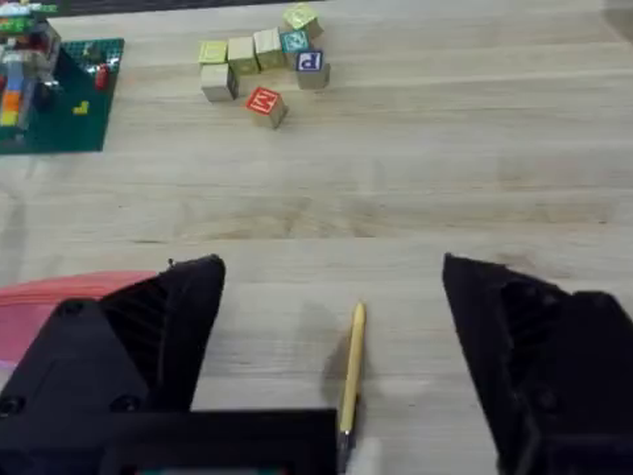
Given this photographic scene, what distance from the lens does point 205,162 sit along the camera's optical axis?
0.54 m

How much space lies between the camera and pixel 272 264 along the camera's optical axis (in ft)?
1.59

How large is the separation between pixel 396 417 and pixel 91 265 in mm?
342

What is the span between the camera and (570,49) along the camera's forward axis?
1.733 ft

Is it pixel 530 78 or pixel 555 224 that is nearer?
pixel 555 224

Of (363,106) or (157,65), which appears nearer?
(363,106)

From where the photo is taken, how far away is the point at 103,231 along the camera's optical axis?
1.716 ft

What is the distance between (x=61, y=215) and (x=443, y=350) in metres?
0.43

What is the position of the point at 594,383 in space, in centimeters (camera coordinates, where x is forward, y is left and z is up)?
(10.7, -6.2, -3.3)

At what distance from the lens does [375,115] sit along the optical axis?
0.53m

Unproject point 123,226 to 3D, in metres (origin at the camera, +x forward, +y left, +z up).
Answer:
(0.522, 0.206, 0.012)

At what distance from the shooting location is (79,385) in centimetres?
11.4

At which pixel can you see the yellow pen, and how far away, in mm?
[351, 363], 435 mm

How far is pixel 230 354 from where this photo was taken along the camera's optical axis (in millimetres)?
461

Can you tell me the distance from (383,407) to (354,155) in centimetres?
25.6

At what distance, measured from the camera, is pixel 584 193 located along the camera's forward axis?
0.47 meters

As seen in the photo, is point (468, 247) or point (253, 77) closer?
point (468, 247)

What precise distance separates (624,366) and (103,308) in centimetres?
13.8
